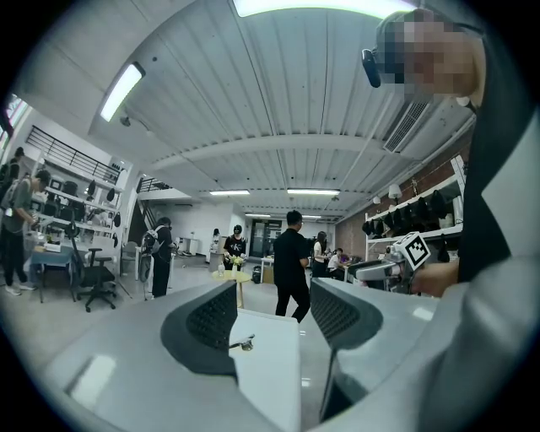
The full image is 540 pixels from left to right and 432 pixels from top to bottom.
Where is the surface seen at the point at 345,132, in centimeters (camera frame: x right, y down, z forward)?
(108.3, -126.7, 152.6)

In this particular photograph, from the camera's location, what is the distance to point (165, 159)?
2344mm

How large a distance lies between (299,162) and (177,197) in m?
4.615

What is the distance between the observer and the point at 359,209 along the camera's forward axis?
3.685 metres

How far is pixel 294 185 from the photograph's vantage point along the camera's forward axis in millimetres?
3478

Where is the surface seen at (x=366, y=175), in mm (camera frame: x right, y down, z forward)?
(2163, -978, 2460)

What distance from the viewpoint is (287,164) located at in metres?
2.591

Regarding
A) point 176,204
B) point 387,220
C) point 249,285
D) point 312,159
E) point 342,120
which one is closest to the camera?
point 342,120

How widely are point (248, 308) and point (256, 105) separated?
322.4 centimetres

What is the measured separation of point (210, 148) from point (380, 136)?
2.846 meters

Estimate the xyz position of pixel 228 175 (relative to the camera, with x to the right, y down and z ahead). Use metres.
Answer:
(-1.165, -1.112, 3.207)

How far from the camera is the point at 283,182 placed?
11.127ft

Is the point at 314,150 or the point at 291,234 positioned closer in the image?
the point at 291,234

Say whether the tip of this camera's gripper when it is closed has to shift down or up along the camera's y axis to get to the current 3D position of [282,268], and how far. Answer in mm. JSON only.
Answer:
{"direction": "down", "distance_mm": 534}

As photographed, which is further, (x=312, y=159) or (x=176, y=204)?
(x=176, y=204)

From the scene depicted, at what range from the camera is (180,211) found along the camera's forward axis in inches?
184.04

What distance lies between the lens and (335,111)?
4.104 ft

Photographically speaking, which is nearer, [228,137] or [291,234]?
[291,234]

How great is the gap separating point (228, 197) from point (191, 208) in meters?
1.781

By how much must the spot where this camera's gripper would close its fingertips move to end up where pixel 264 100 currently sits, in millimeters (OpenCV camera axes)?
(-100, -1473, 1118)

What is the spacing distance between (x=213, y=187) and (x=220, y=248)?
80.37 inches

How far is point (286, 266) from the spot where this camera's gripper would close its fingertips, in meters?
1.372

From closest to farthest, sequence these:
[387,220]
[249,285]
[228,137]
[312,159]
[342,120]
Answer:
[342,120] < [387,220] < [228,137] < [312,159] < [249,285]

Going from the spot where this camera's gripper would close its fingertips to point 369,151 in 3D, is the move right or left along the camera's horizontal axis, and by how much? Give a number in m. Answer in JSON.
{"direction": "right", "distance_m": 1.473}

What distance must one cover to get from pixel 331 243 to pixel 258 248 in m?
2.910

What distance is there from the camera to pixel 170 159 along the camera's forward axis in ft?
7.553

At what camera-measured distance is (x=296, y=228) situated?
1.570m
